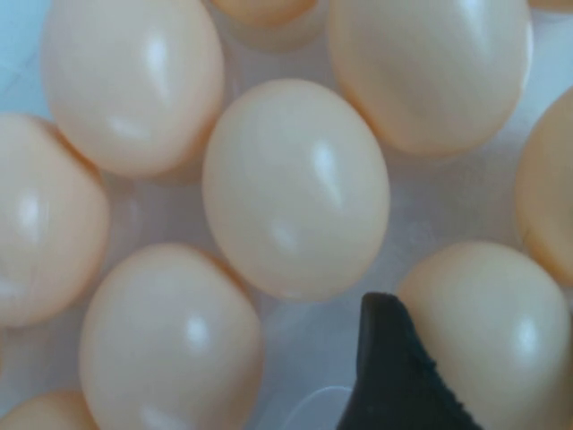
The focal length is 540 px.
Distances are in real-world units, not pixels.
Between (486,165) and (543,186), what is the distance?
1.16 inches

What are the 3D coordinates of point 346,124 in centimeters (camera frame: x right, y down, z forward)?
(1.3, -2.1, 11.9)

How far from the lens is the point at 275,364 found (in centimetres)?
15.4

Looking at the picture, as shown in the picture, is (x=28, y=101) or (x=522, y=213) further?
(x=28, y=101)

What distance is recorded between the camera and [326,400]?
0.496ft

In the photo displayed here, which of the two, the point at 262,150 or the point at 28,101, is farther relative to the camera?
the point at 28,101

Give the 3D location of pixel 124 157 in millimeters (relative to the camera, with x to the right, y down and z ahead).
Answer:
(-38, -14, 125)

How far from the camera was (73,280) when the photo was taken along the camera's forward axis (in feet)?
0.438

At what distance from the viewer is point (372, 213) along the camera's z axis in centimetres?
11.7

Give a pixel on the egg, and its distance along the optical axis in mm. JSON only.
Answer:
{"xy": [295, 189], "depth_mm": 112}

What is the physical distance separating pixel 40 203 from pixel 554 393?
0.117 metres

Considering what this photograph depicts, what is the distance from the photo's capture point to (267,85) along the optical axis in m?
0.124

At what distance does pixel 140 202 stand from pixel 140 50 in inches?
2.15

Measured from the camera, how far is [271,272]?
0.117 m

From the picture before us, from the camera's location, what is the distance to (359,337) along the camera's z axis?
0.465ft

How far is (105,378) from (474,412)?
0.254ft

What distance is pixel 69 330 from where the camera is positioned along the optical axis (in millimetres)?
159

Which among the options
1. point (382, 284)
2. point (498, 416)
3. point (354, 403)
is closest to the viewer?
point (354, 403)
